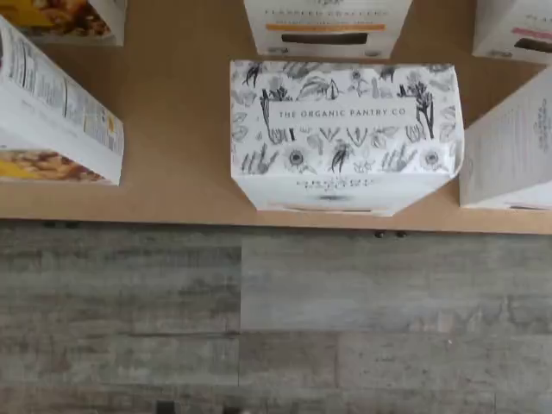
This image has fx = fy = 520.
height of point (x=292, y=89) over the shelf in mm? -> 187 millimeters
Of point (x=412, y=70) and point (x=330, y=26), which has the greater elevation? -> point (x=412, y=70)
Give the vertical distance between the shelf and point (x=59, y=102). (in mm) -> 129 millimeters
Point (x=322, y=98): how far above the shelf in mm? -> 188 millimeters
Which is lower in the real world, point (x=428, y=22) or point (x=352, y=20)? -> point (x=428, y=22)
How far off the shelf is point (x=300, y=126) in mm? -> 186 millimeters
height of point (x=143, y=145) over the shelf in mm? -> 0 millimeters
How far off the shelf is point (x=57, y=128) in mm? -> 129 millimeters
